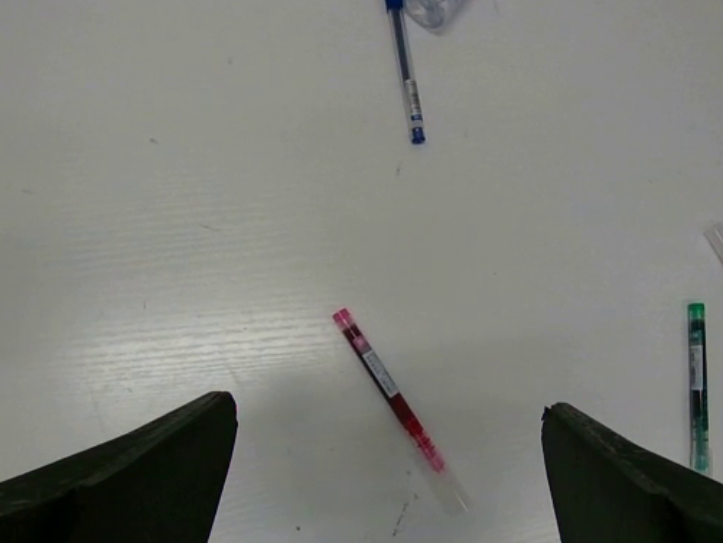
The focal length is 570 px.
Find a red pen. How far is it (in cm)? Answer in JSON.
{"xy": [445, 485], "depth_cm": 34.2}
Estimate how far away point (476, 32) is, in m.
0.36
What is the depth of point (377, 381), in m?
0.33
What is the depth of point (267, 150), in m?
0.33
